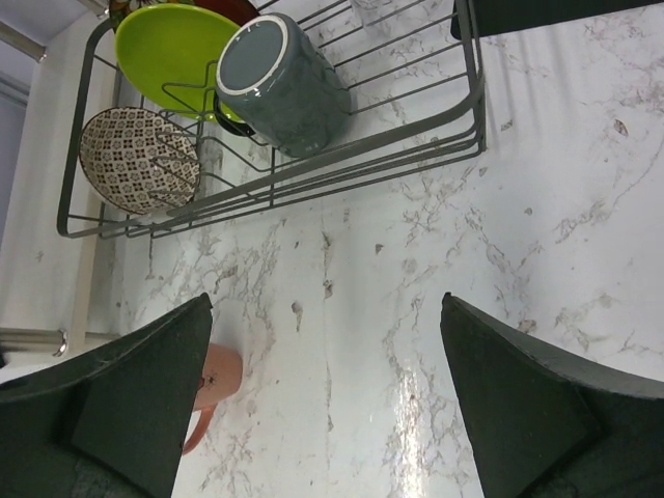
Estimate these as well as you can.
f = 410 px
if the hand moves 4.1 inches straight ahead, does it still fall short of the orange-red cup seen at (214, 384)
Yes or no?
no
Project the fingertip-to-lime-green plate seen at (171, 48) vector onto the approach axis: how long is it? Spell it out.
twelve inches
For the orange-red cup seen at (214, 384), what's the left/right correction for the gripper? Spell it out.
left four inches
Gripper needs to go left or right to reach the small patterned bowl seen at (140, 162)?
left
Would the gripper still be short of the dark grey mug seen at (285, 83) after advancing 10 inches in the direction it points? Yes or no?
no
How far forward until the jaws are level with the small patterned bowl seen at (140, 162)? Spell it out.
eleven inches
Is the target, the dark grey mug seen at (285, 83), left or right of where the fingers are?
left
